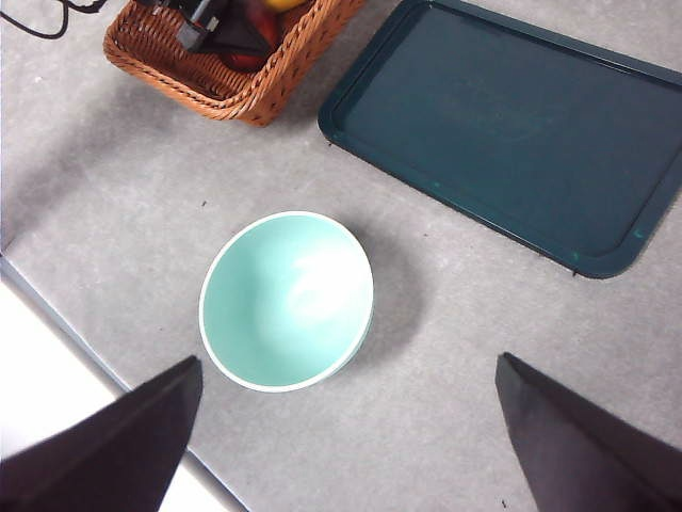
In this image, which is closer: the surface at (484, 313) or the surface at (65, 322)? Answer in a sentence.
The surface at (484, 313) is closer.
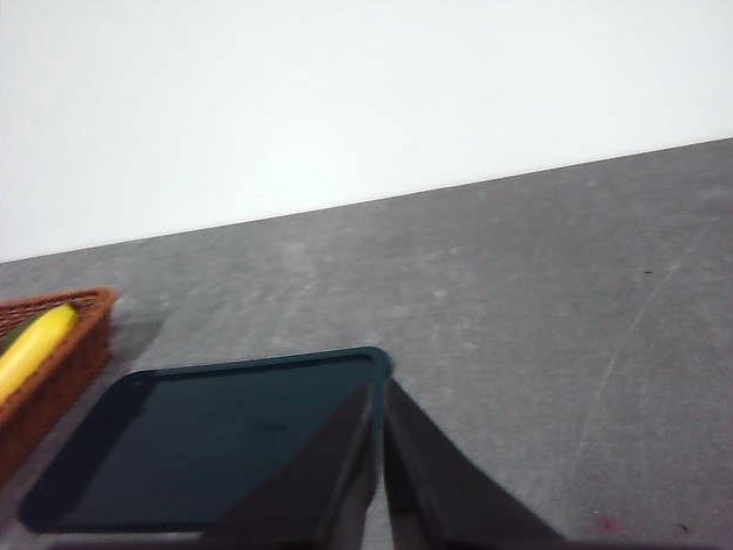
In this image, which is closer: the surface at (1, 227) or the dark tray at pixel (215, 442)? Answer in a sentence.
The dark tray at pixel (215, 442) is closer.
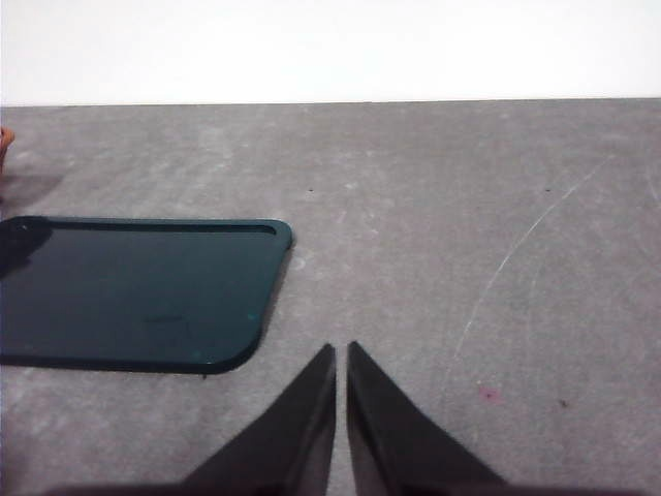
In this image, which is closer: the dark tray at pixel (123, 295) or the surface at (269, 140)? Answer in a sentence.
The dark tray at pixel (123, 295) is closer.
